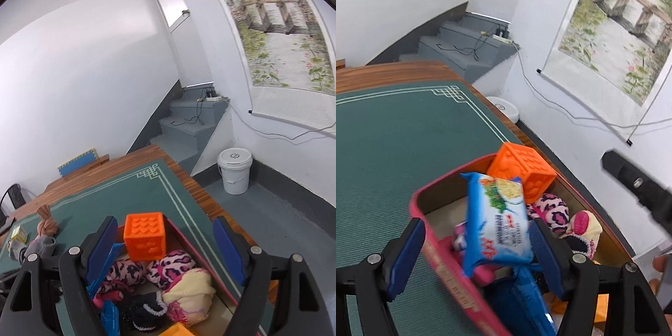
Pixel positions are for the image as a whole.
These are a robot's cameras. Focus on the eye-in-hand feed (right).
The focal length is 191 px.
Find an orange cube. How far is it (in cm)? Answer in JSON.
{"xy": [524, 172], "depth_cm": 19.0}
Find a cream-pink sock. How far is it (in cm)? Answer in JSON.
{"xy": [583, 225], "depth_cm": 17.6}
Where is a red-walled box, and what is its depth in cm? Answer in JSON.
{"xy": [440, 259], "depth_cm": 13.7}
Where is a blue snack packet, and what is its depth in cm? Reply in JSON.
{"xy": [499, 225], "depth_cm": 12.9}
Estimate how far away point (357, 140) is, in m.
0.255
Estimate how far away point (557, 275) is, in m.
0.066
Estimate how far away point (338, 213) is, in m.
0.175
